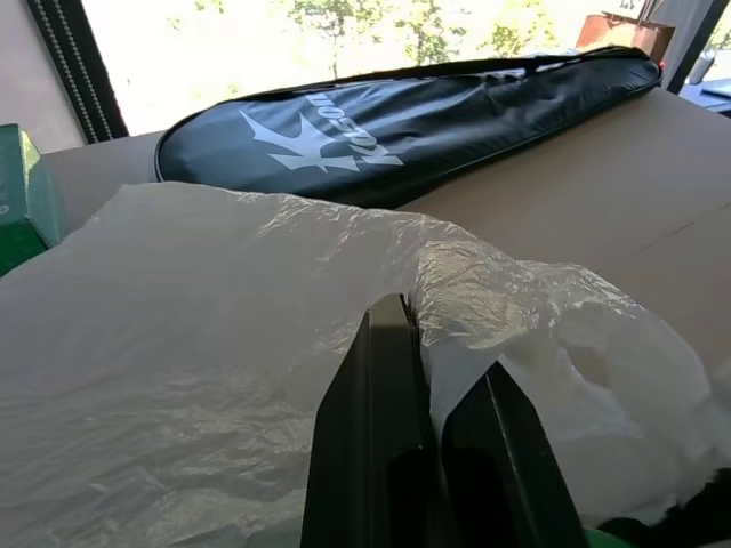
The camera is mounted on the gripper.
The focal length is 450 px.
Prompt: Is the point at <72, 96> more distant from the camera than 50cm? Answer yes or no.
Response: yes

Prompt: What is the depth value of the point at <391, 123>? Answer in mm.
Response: 466

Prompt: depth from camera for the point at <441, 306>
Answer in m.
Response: 0.080

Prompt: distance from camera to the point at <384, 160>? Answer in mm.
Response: 419

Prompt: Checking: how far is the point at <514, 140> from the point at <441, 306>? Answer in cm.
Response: 44.1

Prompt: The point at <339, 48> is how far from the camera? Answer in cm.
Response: 97.4

